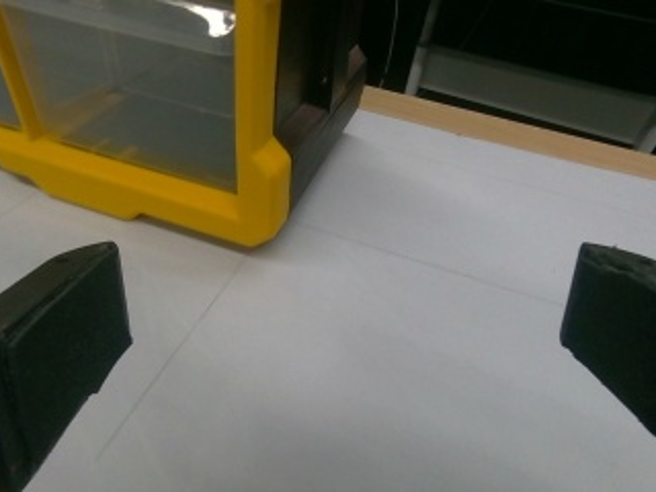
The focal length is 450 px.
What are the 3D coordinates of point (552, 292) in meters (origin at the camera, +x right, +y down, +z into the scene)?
(0.105, 0.022, 0.214)

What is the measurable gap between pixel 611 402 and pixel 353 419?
100mm

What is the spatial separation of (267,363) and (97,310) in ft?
0.33

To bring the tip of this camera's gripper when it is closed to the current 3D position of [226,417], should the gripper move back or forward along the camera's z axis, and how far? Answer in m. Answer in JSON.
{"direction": "forward", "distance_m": 0.037}

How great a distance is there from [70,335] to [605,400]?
0.18m

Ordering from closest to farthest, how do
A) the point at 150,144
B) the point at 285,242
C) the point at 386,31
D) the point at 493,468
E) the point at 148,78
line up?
the point at 493,468
the point at 148,78
the point at 150,144
the point at 285,242
the point at 386,31

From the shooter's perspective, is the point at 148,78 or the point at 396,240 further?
the point at 396,240

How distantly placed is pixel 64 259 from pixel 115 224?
0.15 meters

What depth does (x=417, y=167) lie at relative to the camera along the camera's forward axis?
0.943ft

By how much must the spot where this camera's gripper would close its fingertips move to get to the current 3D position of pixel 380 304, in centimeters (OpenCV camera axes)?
(1.9, 1.9, 8.4)

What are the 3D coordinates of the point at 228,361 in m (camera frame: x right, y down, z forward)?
(-0.038, 0.044, 0.166)

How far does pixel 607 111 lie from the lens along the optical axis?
135.3cm

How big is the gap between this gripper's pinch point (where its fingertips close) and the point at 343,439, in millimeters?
69

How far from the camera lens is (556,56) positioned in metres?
1.37

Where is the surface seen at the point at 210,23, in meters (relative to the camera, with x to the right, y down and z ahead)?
(-0.039, -0.074, 0.145)

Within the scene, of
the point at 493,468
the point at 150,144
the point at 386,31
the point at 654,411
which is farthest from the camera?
the point at 386,31

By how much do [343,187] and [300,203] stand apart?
3.2 centimetres

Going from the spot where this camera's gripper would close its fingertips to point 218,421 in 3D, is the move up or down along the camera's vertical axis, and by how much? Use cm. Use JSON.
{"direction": "down", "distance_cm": 5.3}

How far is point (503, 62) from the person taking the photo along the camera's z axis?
1.42 metres

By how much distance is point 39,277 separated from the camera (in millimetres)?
71

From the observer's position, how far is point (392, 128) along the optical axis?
32.5 centimetres

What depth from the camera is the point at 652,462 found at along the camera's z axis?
15.8 cm

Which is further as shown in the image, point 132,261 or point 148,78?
point 132,261

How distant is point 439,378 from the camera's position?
17.2 centimetres

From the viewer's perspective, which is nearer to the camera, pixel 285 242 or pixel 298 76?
pixel 298 76

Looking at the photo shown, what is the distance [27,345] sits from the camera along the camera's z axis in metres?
0.06

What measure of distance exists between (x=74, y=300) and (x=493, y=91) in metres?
1.56
